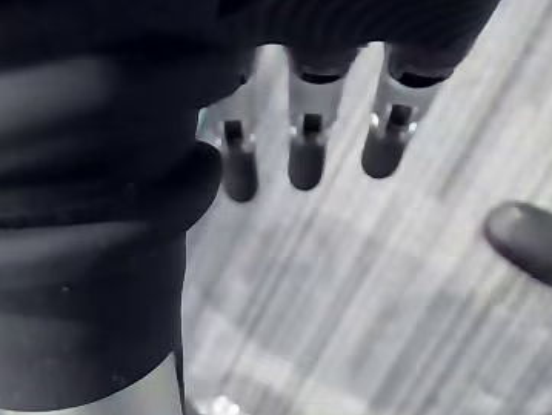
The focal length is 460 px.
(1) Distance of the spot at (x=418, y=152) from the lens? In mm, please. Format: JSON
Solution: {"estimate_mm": 594}
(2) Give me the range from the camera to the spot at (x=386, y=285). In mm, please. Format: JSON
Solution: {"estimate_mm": 587}
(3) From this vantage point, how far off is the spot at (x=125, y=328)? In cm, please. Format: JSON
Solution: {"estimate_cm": 6.6}
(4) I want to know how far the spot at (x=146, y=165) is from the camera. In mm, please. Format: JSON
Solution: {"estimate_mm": 58}
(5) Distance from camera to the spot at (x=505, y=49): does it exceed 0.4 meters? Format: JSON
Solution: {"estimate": true}
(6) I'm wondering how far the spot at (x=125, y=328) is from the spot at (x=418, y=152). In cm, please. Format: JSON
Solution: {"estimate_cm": 57.3}
